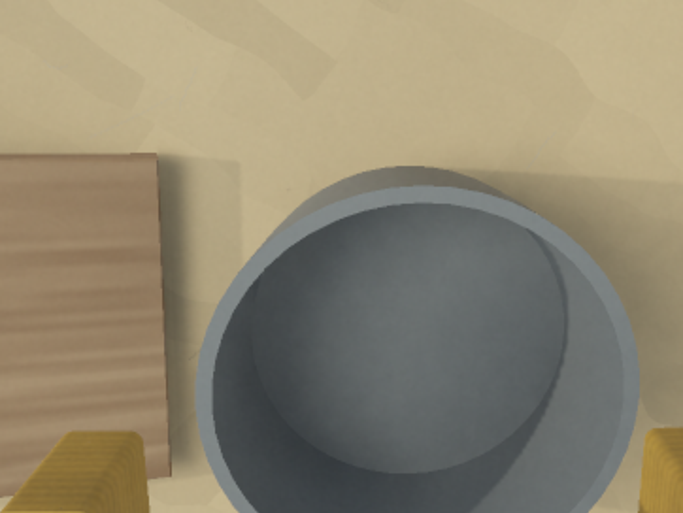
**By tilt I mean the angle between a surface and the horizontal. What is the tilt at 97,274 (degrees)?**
16 degrees

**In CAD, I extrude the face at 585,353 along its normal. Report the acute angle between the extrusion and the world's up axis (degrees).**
84 degrees

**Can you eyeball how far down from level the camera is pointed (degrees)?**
74 degrees

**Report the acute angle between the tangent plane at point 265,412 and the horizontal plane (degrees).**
83 degrees

